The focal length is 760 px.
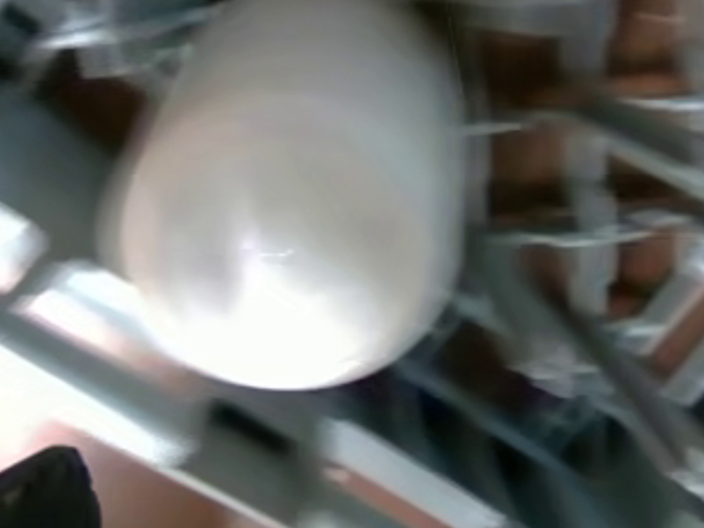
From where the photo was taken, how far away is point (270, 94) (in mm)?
123

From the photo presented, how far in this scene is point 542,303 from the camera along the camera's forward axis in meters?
0.241

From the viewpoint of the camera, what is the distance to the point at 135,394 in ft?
0.485

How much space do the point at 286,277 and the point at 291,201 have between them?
0.013m

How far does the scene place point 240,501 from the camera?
0.493 feet

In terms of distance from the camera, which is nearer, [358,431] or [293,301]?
[293,301]

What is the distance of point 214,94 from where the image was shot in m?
0.127

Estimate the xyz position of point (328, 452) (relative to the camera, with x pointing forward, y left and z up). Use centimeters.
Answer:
(17.2, 0.5, -4.2)

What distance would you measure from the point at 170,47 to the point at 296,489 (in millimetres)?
112

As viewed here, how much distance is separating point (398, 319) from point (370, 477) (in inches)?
2.50

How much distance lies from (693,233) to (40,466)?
0.209 metres

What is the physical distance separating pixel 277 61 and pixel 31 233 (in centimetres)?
6.5

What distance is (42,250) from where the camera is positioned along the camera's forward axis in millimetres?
160

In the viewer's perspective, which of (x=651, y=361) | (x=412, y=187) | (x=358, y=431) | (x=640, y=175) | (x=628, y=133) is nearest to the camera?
(x=412, y=187)

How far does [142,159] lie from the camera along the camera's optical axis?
0.129 metres

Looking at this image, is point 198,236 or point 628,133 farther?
point 628,133

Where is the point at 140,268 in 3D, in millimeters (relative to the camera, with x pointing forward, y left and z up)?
(130, 34, -1)

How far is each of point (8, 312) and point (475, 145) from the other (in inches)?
5.17

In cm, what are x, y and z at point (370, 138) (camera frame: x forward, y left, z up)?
(12.2, -0.3, 2.0)

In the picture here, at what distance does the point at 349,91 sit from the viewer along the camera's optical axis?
0.125 m

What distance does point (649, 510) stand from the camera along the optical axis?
242mm

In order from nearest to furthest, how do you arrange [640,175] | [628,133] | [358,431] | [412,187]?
[412,187]
[358,431]
[628,133]
[640,175]

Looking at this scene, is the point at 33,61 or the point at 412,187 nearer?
the point at 412,187
